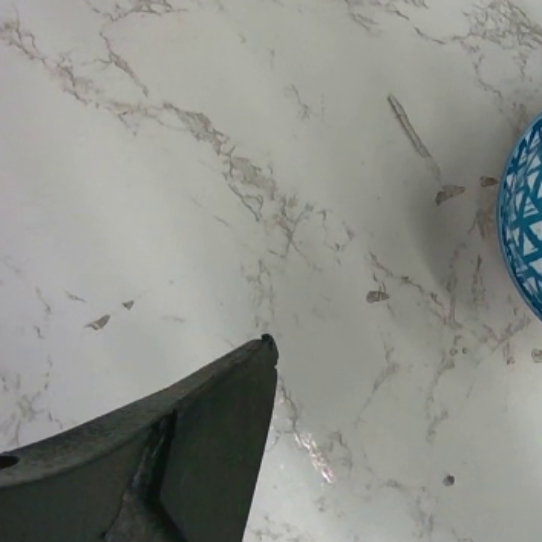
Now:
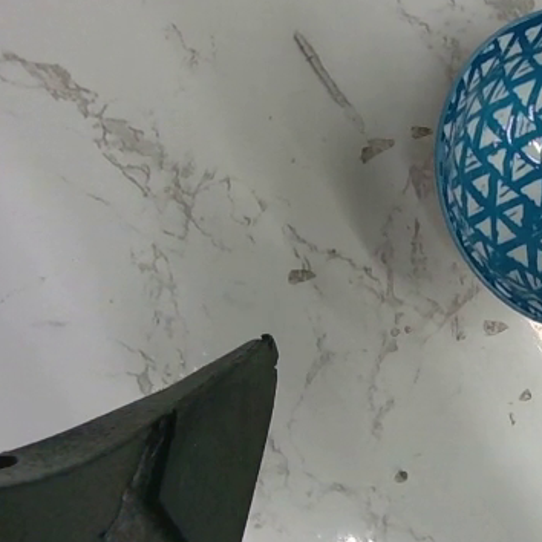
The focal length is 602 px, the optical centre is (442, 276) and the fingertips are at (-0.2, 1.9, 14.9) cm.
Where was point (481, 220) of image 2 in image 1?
[535, 259]
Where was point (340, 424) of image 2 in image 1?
[399, 428]
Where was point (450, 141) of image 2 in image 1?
[512, 189]
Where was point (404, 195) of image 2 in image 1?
[470, 234]
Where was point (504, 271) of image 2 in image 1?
out of view
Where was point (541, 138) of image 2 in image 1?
out of view
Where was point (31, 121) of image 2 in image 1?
[177, 156]
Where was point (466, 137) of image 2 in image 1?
[526, 187]
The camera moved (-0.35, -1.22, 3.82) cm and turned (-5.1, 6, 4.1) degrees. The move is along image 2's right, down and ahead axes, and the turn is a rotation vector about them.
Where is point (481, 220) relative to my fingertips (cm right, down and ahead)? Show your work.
Same point in image 1: (535, 259)
Lens distortion: small
Corrected for the turn = (535, 259) rotated by (5.1, -6, -4.1) degrees = (468, 201)
Parallax in y = 201 − 220 = -19 px
Pixels from centre = 201 − 276 = -75 px
Depth = (focal length × move down − pixels from centre × move ahead) / parallax = (602 × (-1.22) − (-75) × 3.82) / (-19) = (-734.44 − (-286.5)) / (-19) = -447.94 / (-19) = 23.6 cm
Right of the camera = (x − centre x) × depth / focal length = (481 − 442) × 23.6 / 602 = 1.5 cm
Down from the camera = (y − centre y) × depth / focal length = (220 − 276) × 23.6 / 602 = -2.2 cm
From the fingertips = (right, down, depth) − fingertips = (1.5, -2.2, 23.6) − (-0.2, 1.9, 14.9) = (1.7, -4.1, 8.7) cm
Would closing now pinch that exact spot? no
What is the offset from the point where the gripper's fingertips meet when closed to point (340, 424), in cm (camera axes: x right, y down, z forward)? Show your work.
Same point in image 1: (399, 428)
Lens distortion: small
Corrected for the turn = (399, 428) rotated by (5.1, -6, -4.1) degrees = (345, 378)
Parallax in y = 378 − 424 = -46 px
Pixels from centre = 378 − 276 = 102 px
Depth = (focal length × move down − pixels from centre × move ahead) / parallax = (602 × (-1.22) − 102 × 3.82) / (-46) = (-734.44 − 389.64) / (-46) = -1124.08 / (-46) = 24.4 cm
Right of the camera = (x − centre x) × depth / focal length = (340 − 442) × 24.4 / 602 = -4.1 cm
Down from the camera = (y − centre y) × depth / focal length = (424 − 276) × 24.4 / 602 = 6.0 cm
From the fingertips = (right, down, depth) − fingertips = (-4.1, 6.0, 24.4) − (-0.2, 1.9, 14.9) = (-3.9, 4.1, 9.5) cm
Would closing now pinch that exact spot? no
